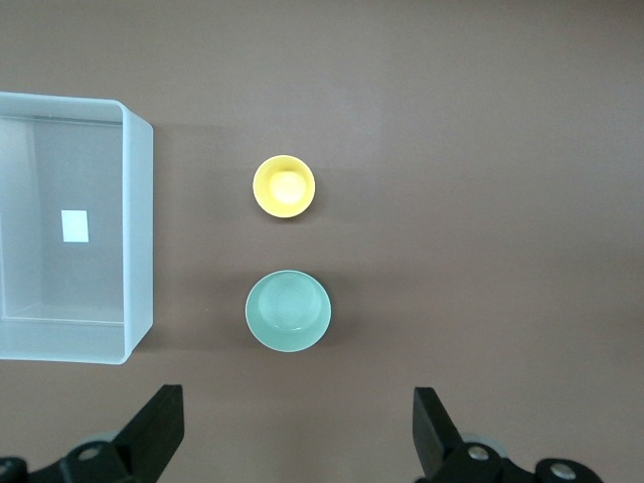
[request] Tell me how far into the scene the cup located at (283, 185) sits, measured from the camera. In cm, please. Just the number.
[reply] 55.5
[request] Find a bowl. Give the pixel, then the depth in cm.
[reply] (289, 312), 59.6 cm
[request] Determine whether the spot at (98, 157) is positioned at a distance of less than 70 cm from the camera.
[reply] yes
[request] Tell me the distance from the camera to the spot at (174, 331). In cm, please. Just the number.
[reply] 59.2
